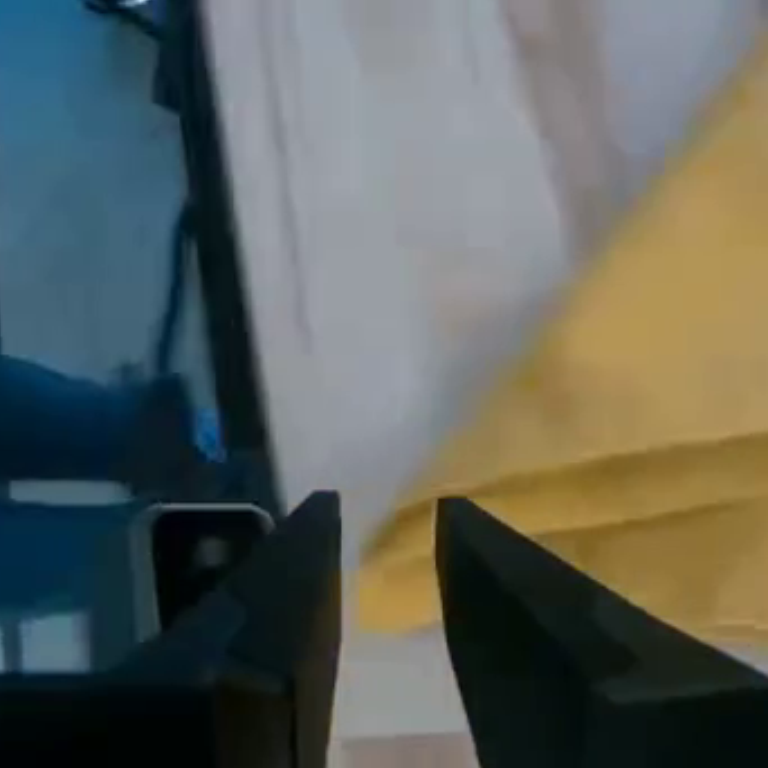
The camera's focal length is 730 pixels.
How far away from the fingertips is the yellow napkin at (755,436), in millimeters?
Roughly 80 millimeters.
